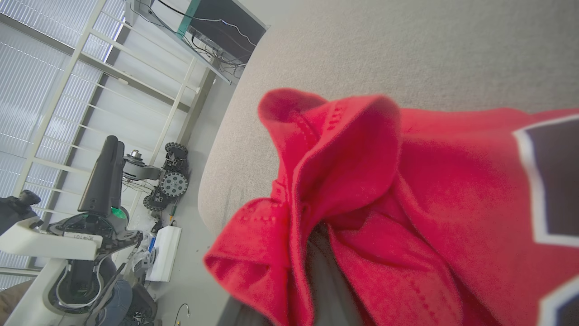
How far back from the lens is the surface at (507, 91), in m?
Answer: About 0.119 meters.
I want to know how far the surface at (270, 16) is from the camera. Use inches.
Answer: About 33.9 inches.
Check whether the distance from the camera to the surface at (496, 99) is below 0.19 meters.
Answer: Yep.
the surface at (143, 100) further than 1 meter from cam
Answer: Yep.
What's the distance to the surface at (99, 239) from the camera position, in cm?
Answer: About 21.4 centimeters.
